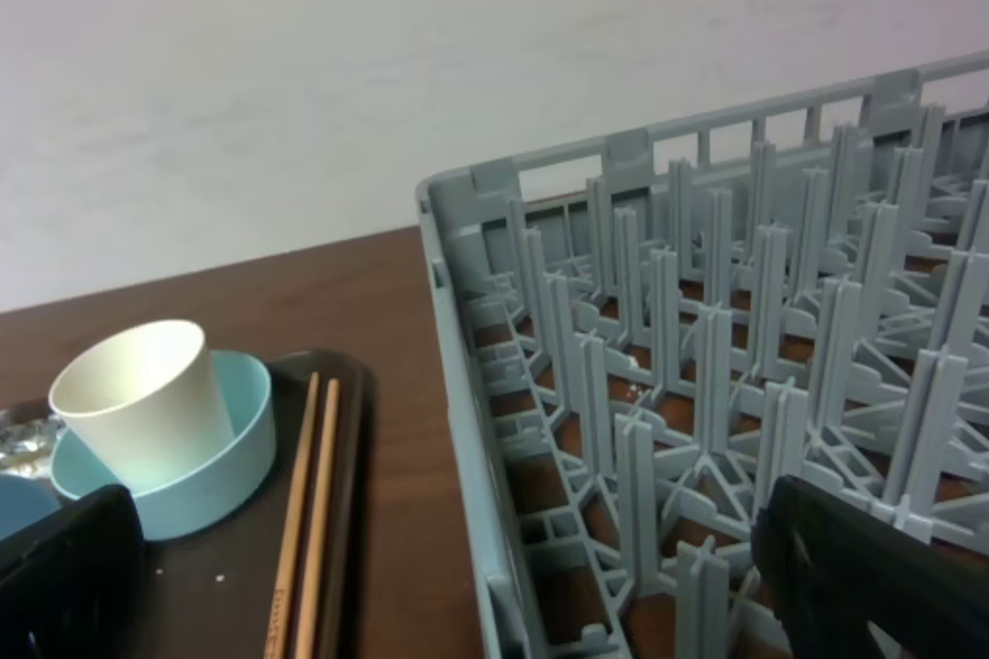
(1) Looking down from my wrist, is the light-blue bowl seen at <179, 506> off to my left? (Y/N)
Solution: Y
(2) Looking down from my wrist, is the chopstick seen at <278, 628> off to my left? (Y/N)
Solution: Y
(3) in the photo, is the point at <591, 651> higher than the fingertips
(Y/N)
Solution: N
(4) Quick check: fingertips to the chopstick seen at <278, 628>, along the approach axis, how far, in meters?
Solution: 0.113 meters
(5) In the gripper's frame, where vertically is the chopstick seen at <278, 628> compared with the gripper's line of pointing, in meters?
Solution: down 0.164 meters
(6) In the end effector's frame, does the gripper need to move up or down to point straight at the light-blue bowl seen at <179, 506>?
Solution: down
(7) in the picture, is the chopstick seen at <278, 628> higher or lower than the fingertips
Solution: lower
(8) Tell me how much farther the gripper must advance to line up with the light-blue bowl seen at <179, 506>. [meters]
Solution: 0.171 meters
